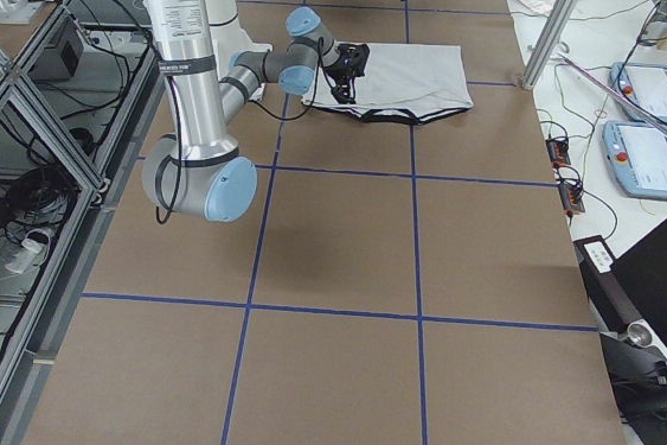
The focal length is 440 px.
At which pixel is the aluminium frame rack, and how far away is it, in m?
(51, 137), 1.795 m
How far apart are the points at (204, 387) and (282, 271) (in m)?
0.300
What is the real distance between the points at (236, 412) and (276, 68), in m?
0.751
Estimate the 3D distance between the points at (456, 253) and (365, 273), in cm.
24.0
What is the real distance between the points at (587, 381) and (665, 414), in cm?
20.9
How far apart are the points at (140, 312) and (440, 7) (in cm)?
148.6
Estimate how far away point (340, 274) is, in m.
1.065
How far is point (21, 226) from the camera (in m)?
1.944
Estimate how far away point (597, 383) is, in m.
0.928
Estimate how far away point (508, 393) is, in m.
0.914
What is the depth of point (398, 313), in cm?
101.3
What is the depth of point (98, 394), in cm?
91.6
